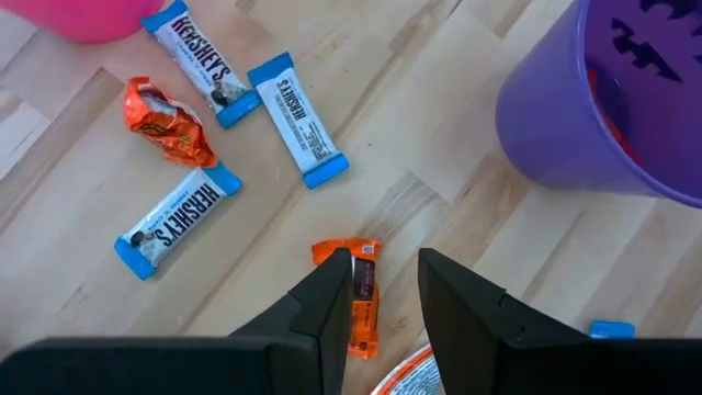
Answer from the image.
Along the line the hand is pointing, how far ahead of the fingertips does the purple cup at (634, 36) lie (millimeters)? 174 millimeters
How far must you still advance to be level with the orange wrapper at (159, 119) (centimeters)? 13.6 centimeters
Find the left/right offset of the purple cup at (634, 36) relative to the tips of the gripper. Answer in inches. 7.3 inches to the right
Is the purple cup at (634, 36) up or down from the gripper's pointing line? up
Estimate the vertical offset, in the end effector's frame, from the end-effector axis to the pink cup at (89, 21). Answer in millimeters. 86 millimeters up
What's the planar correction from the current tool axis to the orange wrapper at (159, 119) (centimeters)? 13.7 centimeters to the left; 2.7 centimeters up
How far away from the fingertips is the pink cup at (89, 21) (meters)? 0.251 meters
